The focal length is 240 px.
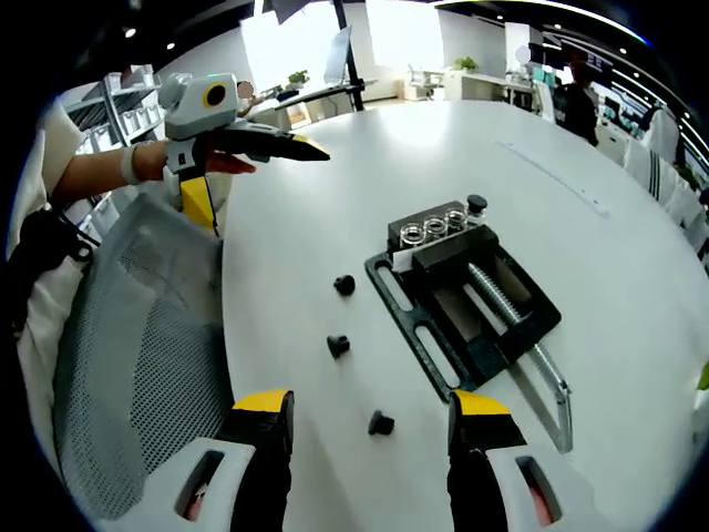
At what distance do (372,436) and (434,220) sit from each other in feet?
0.58

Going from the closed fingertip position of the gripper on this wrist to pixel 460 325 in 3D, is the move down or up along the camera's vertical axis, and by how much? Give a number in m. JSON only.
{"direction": "up", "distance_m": 0.031}

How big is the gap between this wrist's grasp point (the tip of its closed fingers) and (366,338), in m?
0.07

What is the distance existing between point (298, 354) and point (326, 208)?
0.20 meters

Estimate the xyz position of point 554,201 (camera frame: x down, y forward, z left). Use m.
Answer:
(-0.129, 0.269, -0.299)

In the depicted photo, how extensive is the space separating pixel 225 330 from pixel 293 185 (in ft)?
0.86

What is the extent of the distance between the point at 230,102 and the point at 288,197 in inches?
7.32

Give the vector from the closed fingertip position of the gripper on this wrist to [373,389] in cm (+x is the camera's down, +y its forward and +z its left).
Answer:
(1.9, 3.9, -0.2)

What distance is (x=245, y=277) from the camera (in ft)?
0.82

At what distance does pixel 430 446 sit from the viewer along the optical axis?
0.13 metres

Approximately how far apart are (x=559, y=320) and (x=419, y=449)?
0.543 feet

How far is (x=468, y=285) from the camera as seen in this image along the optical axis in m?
0.18

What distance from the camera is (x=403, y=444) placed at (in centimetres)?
13.6

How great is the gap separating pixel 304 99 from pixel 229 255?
2.231ft

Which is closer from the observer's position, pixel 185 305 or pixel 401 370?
pixel 401 370

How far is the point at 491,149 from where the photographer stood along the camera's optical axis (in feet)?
1.25

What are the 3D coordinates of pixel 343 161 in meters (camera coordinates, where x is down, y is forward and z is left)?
(-0.222, 0.391, 0.040)

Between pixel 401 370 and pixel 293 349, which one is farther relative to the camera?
pixel 293 349

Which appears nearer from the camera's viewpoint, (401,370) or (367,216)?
(401,370)

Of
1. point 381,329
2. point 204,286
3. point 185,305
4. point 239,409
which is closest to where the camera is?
point 239,409

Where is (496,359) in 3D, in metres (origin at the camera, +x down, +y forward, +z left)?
(0.054, 0.140, -0.091)

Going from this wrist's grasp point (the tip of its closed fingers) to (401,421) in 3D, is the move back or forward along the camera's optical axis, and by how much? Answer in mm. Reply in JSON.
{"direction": "forward", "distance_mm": 22}

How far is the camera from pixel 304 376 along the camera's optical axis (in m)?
0.18

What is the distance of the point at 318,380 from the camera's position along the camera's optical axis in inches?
6.82

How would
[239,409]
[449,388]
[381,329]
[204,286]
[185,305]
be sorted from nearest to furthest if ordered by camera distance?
[239,409]
[449,388]
[381,329]
[185,305]
[204,286]

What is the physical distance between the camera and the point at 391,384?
165 mm

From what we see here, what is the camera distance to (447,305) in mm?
169
